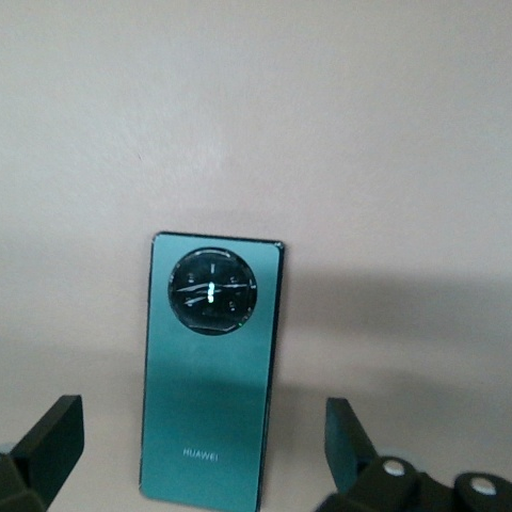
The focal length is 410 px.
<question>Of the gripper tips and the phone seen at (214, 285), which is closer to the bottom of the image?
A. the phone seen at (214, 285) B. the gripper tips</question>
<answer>B</answer>
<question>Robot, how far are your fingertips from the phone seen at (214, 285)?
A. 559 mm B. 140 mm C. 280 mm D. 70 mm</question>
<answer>D</answer>
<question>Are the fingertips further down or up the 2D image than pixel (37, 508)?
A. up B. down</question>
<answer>A</answer>
